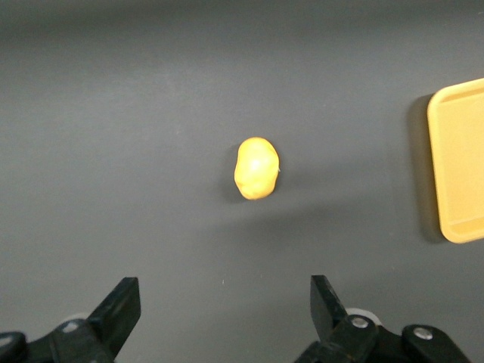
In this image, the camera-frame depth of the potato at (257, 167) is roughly 43 centimeters.
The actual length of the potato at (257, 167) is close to 10 centimeters.
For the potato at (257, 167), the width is 7 centimeters.
